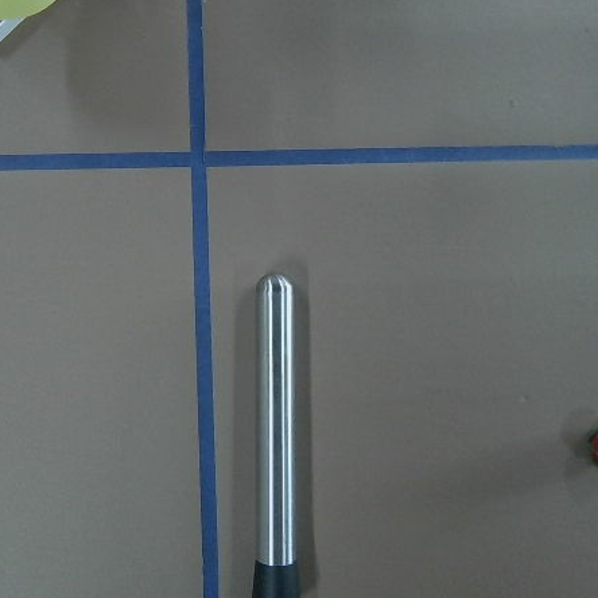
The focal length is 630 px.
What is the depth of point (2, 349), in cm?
38.5
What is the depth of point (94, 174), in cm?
39.1
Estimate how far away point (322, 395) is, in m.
0.395
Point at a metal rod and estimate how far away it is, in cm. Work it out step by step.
Position in the image: (275, 288)
Edge pixels: (276, 275), (276, 565)
Apparent span = 565 - 275 = 290 px
Real span ≈ 17.2 cm
Distance from the camera = focal length * real span / apparent span = 630 * 17.2 / 290 = 37.4 cm
